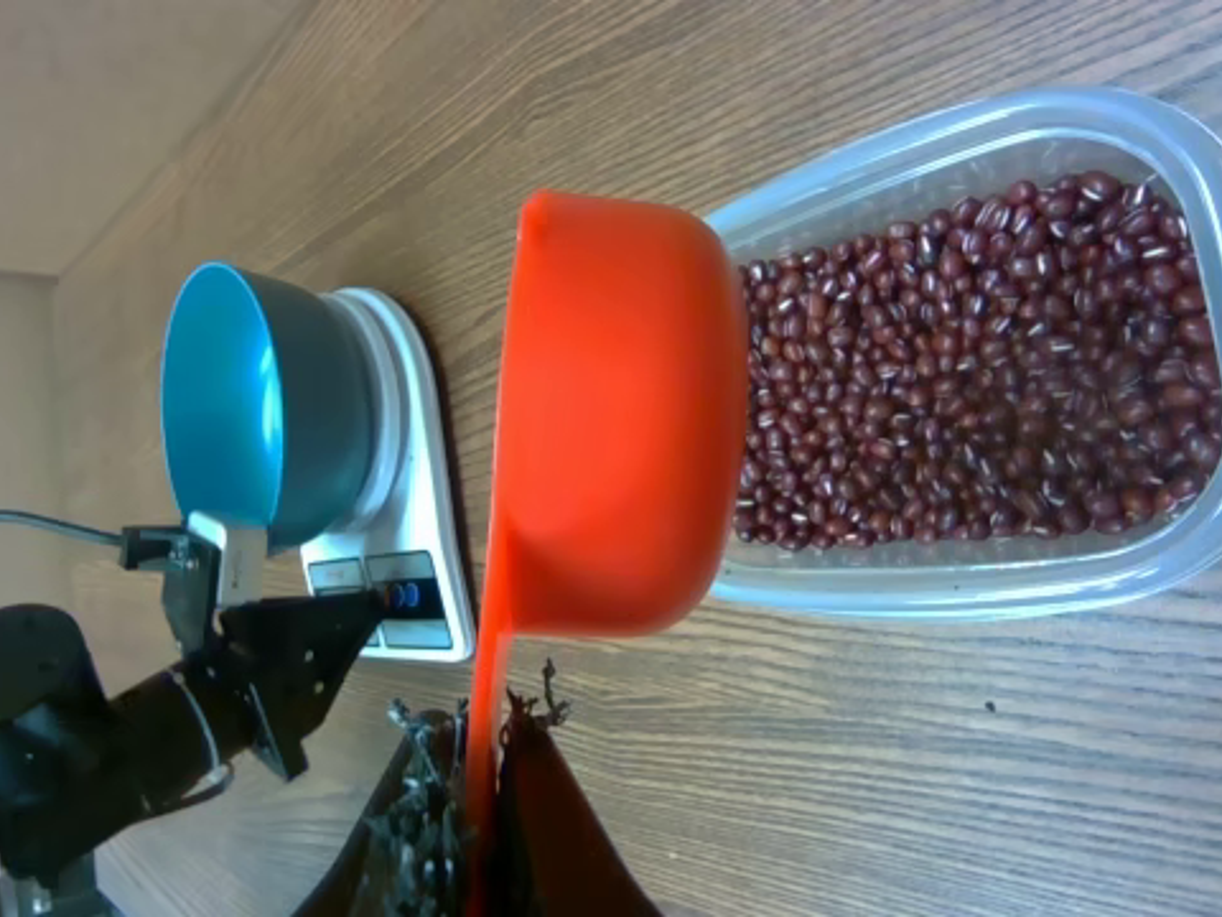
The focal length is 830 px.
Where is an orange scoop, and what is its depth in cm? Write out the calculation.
Location: (622, 347)
Endpoints: (493, 512), (726, 534)
Apparent size = sqrt((726 - 493)^2 + (534 - 512)^2) = 234 px
True size ≈ 2.6 cm
Depth = focal length * true size / apparent size = 830 * 2.6 / 234 = 9.2 cm
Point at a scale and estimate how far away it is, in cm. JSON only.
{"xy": [390, 548], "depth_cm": 46.8}
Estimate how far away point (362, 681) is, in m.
0.54
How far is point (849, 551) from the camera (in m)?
0.25
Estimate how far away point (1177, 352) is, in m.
0.19
